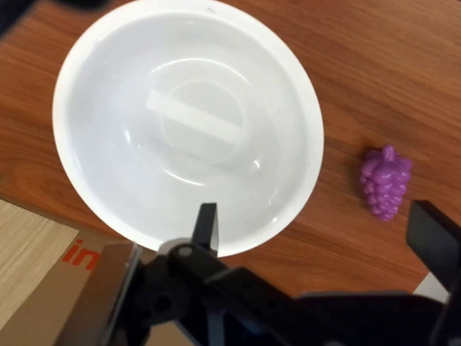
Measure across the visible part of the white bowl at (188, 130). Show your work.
Actual size ≈ 22.0 cm
Edge pixels: (54, 127), (322, 127)
Apparent size = 322 - 54 = 268 px
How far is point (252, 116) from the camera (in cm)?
32.6
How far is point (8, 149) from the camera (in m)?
0.386
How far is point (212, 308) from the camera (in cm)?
9.4
